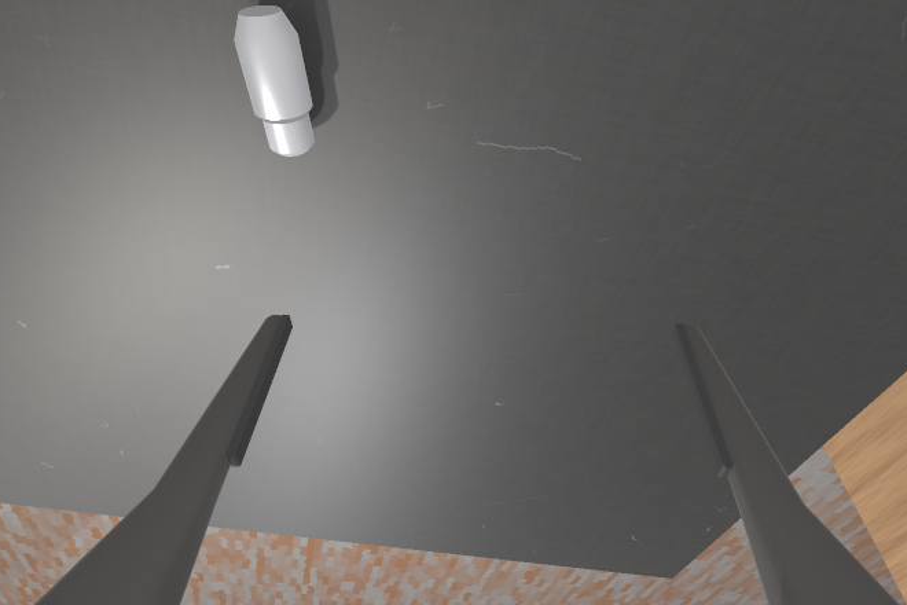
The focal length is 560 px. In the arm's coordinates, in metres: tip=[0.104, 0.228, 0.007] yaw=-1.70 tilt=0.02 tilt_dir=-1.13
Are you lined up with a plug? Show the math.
Plug: pixel (275, 77)
Spot straight below the gripper: (481, 152)
Error right in the picture: about -0.060 m
Error up in the picture: about 0.032 m
Picture right, in the arm's axes = (cos(yaw), sin(yaw)) = (cos(-1.70), sin(-1.70)) = (-0.129, -0.992)
Picture up, in the arm's axes = (-sin(yaw), cos(yaw)) = (0.992, -0.129)
Move = error right * picture right + error up * picture up = -0.060 * (-0.129, -0.992) + 0.032 * (0.992, -0.129) = (0.039, 0.055) m
Target = tip + move = (0.104, 0.228) + (0.039, 0.055) = (0.143, 0.283) m
Distance to move = sqrt(0.039^2 + 0.055^2) = 0.067 m
Lined up (within 0.02 m)? 0.067 >= 0.02, so no
